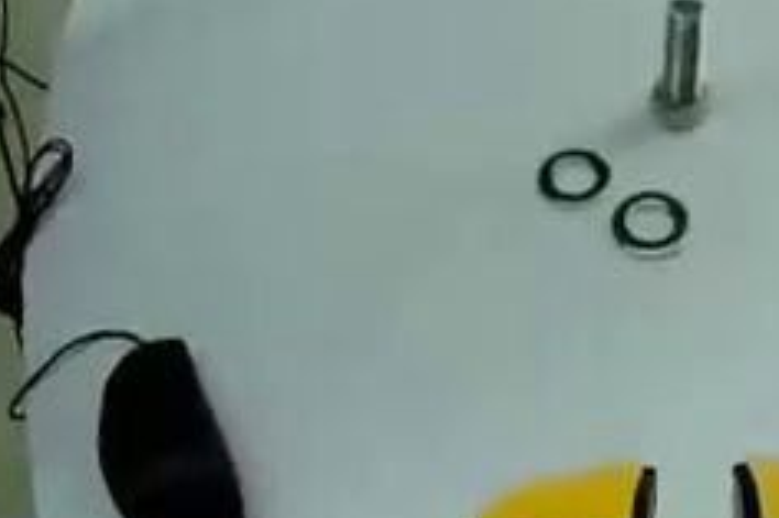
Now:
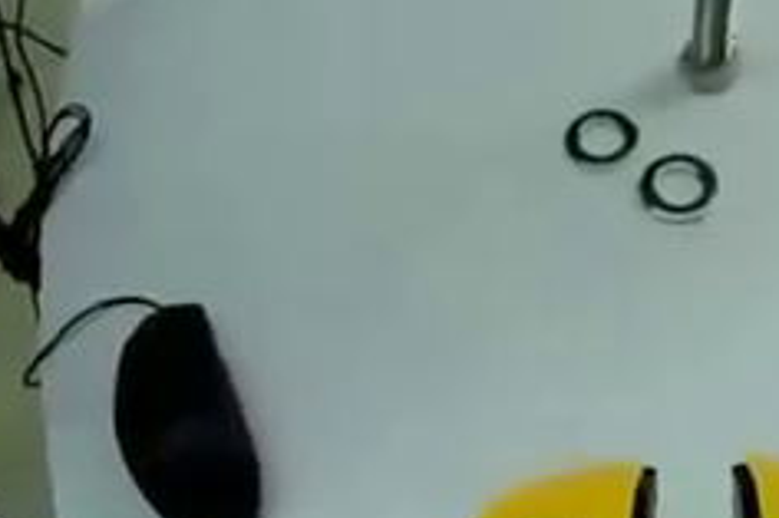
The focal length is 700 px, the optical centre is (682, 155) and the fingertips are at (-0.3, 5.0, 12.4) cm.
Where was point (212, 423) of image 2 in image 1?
[197, 458]
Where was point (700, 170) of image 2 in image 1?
[671, 206]
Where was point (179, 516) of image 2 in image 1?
out of view
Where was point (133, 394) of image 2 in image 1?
[117, 427]
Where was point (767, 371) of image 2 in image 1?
[745, 399]
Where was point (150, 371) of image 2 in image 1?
[133, 405]
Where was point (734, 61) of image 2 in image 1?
[704, 98]
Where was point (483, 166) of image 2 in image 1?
[458, 202]
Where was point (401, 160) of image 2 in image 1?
[378, 196]
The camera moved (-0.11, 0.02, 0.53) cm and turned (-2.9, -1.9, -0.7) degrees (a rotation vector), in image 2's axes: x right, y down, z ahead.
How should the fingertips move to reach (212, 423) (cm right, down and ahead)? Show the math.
Match in image 1: (197, 458)
Lens distortion: too large to triangulate
Estimated depth ≈ 22.1 cm
Right of the camera ≈ -19.0 cm
Down from the camera ≈ 10.8 cm
From the fingertips = (right, down, depth) − fingertips = (-19.0, 10.8, 22.1) − (-0.3, 5.0, 12.4) = (-18.7, 5.8, 9.7) cm
Between the fingers? no
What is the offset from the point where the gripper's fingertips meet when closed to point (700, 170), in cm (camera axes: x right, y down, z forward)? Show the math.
Match in image 1: (671, 206)
Lens distortion: small
Without the rotation = (671, 206) rotated by (2.9, 1.9, 0.7) degrees = (694, 170)
Shift in x = 694 − 700 = -6 px, too small to triangulate
Estimated depth ≈ 32.6 cm
Right of the camera = (x − centre x) × depth / focal length = (700 − 682) × 32.6 / 700 = 0.8 cm
Down from the camera = (y − centre y) × depth / focal length = (170 − 155) × 32.6 / 700 = 0.7 cm
From the fingertips = (right, down, depth) − fingertips = (0.8, 0.7, 32.6) − (-0.3, 5.0, 12.4) = (1.1, -4.3, 20.2) cm
Between the fingers? no
